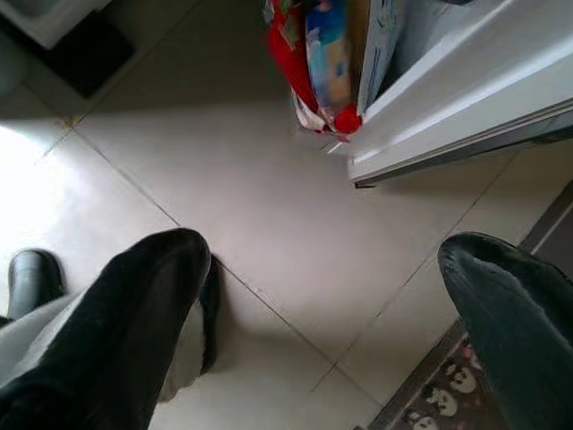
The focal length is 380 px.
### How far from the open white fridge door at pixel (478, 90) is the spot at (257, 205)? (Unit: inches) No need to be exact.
18 inches

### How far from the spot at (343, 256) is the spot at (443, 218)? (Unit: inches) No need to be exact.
8 inches

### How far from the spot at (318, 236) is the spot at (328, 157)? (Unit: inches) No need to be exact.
5 inches

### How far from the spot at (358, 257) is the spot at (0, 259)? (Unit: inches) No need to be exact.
23 inches

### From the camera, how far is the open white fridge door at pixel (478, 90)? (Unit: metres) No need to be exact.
0.23 metres

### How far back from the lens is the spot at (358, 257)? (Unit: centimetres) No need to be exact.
66 centimetres

